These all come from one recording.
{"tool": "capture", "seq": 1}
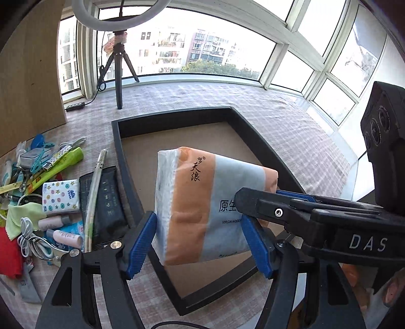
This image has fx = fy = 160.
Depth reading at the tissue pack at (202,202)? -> 9.8 cm
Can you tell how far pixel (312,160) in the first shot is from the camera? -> 46.1 cm
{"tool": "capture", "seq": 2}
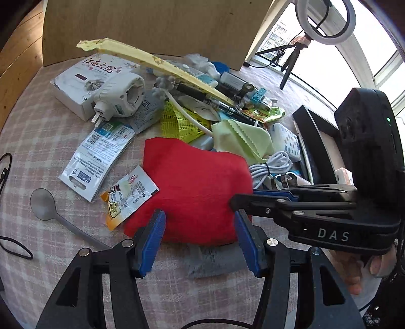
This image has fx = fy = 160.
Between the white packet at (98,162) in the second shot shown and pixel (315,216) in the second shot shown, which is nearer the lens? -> pixel (315,216) in the second shot shown
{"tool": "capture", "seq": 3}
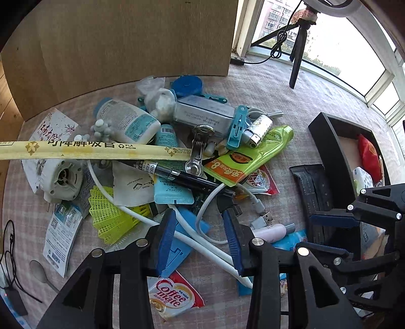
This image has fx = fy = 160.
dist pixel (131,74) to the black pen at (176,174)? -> 23.5 cm
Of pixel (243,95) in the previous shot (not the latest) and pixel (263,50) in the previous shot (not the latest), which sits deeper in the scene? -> pixel (263,50) in the previous shot (not the latest)
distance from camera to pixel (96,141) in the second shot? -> 15.8 cm
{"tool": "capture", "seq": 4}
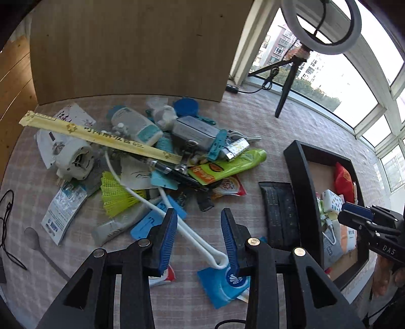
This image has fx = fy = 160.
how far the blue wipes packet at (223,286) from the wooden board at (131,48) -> 44.3 cm
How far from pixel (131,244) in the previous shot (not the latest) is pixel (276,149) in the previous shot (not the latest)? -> 17.7 cm
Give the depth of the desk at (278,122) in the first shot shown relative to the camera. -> 55.0 cm
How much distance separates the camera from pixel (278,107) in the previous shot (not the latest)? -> 24.9 cm
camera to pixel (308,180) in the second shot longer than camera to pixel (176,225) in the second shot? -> yep
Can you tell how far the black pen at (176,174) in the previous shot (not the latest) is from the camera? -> 13.4 cm
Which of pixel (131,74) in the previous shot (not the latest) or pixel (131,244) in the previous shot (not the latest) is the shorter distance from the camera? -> pixel (131,244) in the previous shot (not the latest)
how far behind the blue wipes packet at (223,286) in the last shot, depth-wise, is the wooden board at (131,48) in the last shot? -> 5.0 cm
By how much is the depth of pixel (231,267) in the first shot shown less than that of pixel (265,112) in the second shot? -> 3.9 cm
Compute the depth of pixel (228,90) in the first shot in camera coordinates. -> 60.4 cm
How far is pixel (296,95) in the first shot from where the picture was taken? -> 102.1 cm
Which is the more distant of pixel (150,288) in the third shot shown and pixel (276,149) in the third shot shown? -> pixel (276,149) in the third shot shown
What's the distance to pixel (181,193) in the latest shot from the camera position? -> 21.5 cm
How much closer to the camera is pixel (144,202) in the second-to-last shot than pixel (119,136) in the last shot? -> 4.7 cm
